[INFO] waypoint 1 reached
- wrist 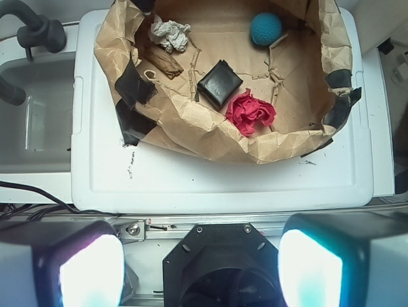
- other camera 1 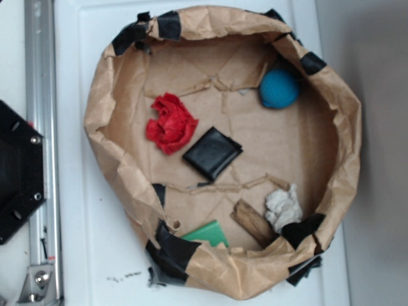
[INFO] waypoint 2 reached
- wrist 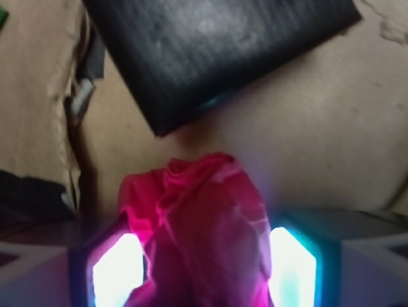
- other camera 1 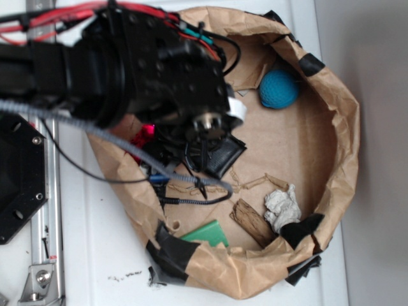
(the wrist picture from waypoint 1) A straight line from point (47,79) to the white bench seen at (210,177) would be 12.2 inches long.
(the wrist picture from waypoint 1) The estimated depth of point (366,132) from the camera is 11.8 inches.
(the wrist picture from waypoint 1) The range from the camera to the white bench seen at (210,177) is 11.6 inches.
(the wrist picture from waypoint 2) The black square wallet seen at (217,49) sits 1.6 inches from the camera.
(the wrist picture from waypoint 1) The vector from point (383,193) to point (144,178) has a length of 13.3 inches.
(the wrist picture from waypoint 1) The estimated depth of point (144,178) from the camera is 11.5 inches.
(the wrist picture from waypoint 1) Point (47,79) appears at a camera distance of 13.0 inches.
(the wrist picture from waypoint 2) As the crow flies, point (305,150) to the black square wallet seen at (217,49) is 1.7 inches.
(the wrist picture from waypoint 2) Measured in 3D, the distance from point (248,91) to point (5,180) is 3.5 inches.
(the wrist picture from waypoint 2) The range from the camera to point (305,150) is 2.6 inches.
